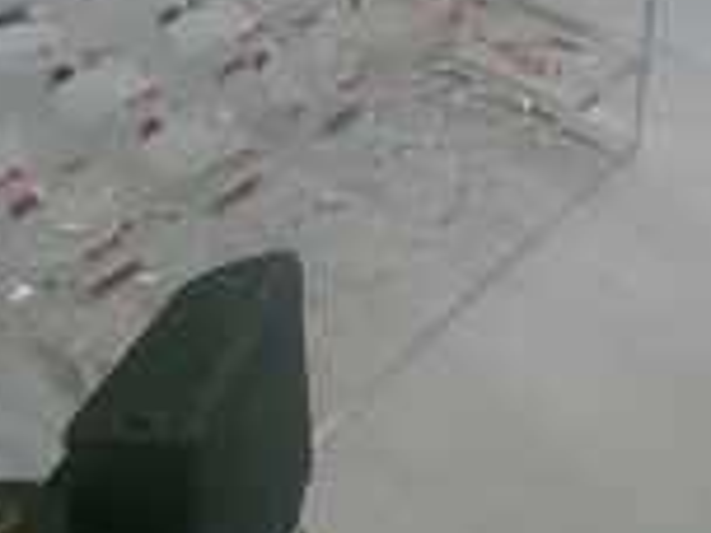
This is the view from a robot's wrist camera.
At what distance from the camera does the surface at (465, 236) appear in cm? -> About 23.8 cm.
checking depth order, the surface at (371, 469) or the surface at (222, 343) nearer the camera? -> The surface at (222, 343).
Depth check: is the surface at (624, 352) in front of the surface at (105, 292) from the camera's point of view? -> No.
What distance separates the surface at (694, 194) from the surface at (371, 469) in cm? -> About 10.7 cm.
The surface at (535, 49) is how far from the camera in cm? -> About 24.0 cm.
